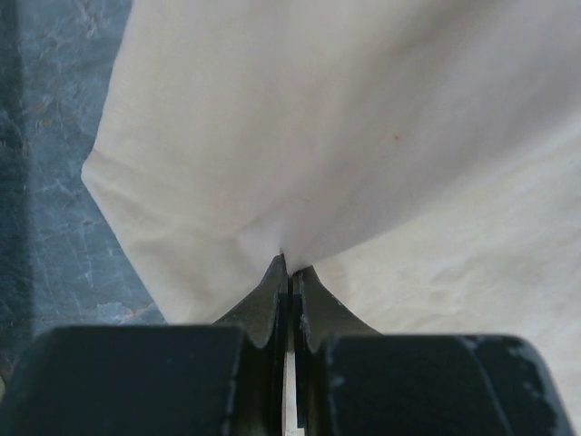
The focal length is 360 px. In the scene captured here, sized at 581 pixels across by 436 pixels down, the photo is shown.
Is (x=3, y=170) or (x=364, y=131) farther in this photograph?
(x=3, y=170)

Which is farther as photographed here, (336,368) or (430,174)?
(430,174)

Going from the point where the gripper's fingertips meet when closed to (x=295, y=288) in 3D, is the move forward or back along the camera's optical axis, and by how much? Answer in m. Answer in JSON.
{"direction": "back", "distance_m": 0.044}

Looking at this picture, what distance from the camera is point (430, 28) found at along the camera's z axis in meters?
0.17

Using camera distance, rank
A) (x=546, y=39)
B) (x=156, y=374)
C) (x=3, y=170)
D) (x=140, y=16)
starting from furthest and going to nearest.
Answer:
1. (x=3, y=170)
2. (x=140, y=16)
3. (x=546, y=39)
4. (x=156, y=374)

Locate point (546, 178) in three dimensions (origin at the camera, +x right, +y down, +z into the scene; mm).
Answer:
(130, -21, 181)

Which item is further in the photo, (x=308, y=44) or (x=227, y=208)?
(x=227, y=208)

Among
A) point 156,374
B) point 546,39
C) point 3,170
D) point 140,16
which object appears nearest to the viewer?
point 156,374

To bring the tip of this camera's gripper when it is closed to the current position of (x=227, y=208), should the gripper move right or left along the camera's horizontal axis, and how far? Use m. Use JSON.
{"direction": "left", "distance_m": 0.039}

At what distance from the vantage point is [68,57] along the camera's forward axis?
0.674 feet

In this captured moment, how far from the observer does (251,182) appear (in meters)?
0.20

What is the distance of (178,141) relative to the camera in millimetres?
203

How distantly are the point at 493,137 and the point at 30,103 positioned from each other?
0.27m

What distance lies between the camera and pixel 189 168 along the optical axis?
207 mm

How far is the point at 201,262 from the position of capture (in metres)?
0.22

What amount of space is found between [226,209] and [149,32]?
105 mm

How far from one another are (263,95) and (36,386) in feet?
0.59

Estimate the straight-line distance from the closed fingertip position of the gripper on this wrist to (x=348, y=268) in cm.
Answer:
6.6

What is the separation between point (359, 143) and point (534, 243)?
0.356 ft

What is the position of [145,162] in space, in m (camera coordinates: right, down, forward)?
(-0.088, -0.034, 0.208)

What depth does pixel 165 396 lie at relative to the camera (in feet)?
0.10

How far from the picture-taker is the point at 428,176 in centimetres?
18.8

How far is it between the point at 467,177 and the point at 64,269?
264 mm

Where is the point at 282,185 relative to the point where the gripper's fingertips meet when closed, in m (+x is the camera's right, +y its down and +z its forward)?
(-0.006, -0.038, 0.054)

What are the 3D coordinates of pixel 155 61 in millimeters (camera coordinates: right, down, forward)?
(-77, -87, 195)

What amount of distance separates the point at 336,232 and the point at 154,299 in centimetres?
12.8

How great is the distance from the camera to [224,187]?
0.683 ft
